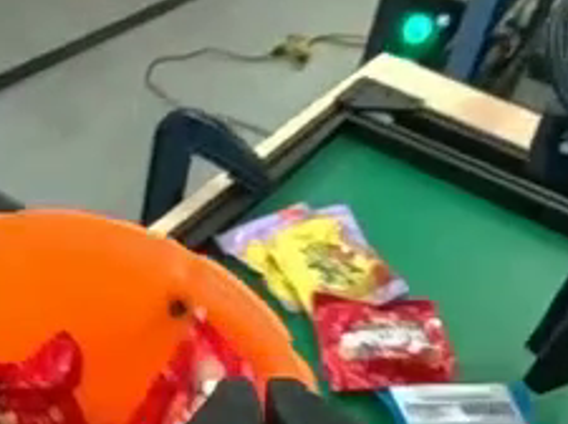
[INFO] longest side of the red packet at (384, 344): 7.9 cm
